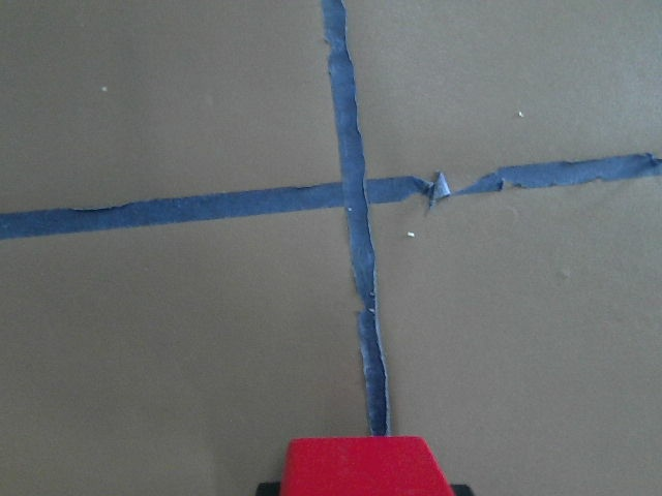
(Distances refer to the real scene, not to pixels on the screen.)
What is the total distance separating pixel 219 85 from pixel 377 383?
0.442ft

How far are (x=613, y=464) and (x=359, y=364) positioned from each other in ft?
0.361

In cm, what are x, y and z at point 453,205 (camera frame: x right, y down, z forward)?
(5.0, -1.9, 19.5)

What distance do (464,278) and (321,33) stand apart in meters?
0.116

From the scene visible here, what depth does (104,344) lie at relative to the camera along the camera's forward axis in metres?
0.184

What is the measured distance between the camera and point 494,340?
19.2 centimetres

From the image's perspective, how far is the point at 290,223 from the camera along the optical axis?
19.1 cm

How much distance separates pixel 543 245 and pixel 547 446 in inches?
3.16

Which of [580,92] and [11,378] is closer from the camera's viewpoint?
[11,378]

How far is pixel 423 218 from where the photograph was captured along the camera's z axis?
19.4 centimetres

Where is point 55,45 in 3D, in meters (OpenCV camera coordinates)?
(-0.110, -0.082, 0.191)

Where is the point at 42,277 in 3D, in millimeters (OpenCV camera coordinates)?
(-111, 10, 184)

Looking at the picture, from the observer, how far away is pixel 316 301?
190 mm

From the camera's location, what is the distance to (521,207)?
0.646 feet

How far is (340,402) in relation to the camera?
187mm

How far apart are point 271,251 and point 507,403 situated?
11.1 centimetres

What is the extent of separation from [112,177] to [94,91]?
0.035 m

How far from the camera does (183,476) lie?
7.16 inches

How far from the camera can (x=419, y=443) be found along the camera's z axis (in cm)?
14.9
